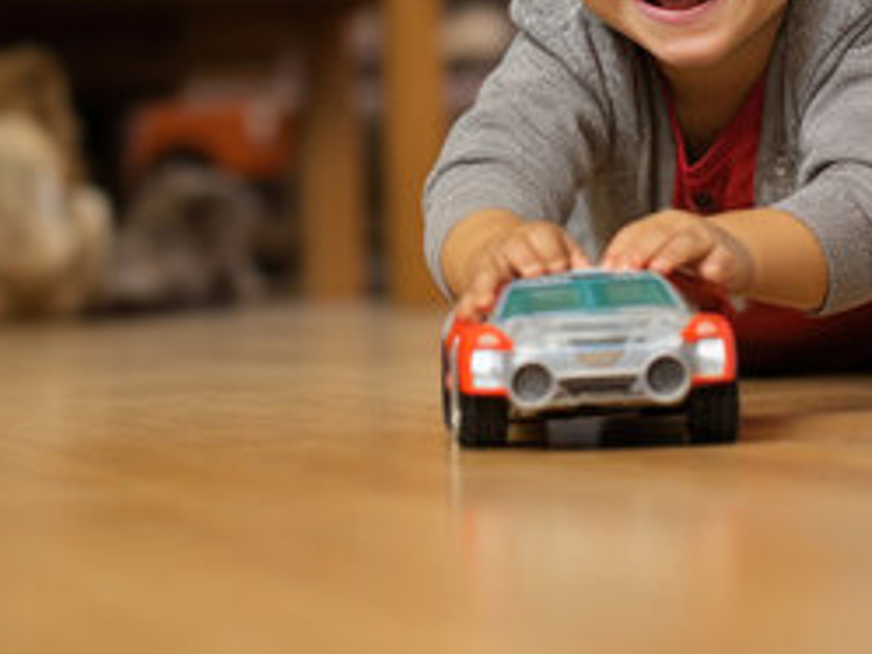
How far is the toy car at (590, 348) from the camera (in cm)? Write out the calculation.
Edge pixels: (440, 361), (736, 354)
True size ≈ 11.7 cm
Size in the image = √((736 − 440)² + (361 − 354)²) = 296 px
Focal length ≈ 2060 px
Distance from the camera = focal length × true size / size in the image = 2060 × 11.7 / 296 = 81.4 cm
